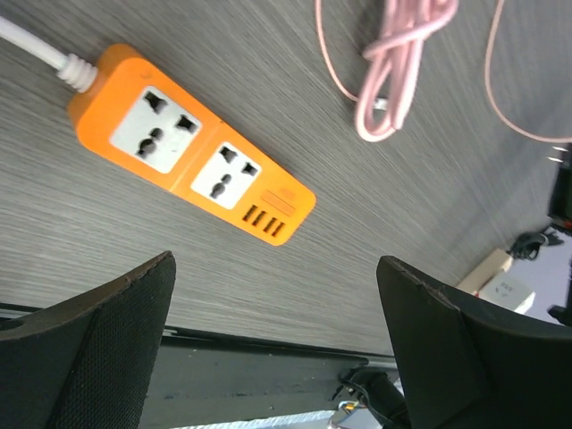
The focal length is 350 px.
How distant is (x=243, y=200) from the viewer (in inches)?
8.66

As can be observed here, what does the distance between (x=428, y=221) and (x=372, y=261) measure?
0.093 metres

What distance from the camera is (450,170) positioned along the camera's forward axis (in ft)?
1.321

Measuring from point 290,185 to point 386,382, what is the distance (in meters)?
0.502

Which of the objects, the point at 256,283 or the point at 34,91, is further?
the point at 256,283

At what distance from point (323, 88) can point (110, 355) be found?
21.4 centimetres

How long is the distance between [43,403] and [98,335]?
0.020 m

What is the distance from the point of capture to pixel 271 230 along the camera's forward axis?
0.814 ft

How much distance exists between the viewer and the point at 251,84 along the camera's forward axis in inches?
8.53

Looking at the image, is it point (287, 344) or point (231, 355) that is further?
point (287, 344)

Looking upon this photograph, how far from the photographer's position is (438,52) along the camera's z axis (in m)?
0.290

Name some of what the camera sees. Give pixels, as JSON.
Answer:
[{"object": "white cord", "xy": [31, 45]}]

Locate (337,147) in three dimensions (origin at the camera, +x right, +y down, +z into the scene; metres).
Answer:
(0.041, -0.056, 0.284)

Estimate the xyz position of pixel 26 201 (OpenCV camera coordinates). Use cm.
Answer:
(-13.7, -0.8, 18.2)

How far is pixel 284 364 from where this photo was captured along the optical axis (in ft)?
1.390

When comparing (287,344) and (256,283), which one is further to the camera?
(287,344)

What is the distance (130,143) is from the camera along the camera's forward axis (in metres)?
0.164

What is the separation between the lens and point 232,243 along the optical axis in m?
0.277
